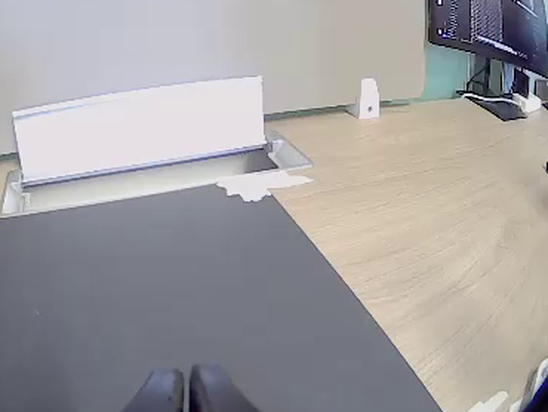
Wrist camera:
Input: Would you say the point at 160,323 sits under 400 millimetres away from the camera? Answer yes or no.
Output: Yes.
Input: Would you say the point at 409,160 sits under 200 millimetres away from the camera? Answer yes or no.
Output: No.
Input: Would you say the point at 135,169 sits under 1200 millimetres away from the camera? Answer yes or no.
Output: Yes.
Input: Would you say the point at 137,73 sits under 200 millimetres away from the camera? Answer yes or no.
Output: No.
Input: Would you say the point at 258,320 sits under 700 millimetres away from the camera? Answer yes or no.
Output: Yes.
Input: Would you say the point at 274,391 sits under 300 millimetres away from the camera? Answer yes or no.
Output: Yes.
